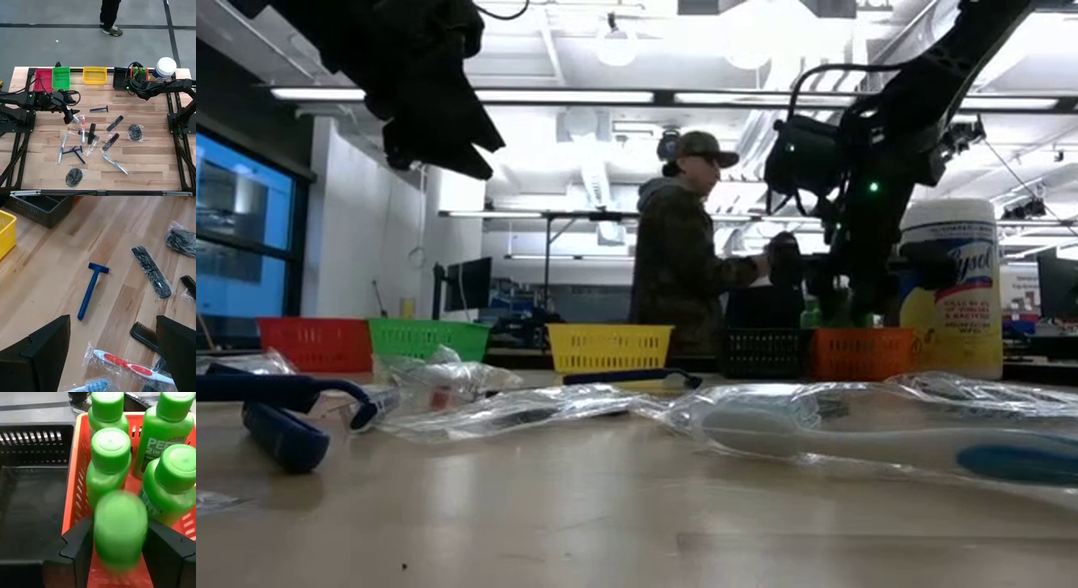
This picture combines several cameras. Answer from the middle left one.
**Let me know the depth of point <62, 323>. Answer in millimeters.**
92 millimeters

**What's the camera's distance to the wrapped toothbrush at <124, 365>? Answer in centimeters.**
25.5 centimeters

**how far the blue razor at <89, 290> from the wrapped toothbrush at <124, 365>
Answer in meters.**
0.131 meters

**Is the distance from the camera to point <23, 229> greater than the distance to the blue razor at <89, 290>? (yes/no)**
Yes

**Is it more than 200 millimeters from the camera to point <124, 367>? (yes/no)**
Yes

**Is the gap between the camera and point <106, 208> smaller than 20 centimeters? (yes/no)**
No

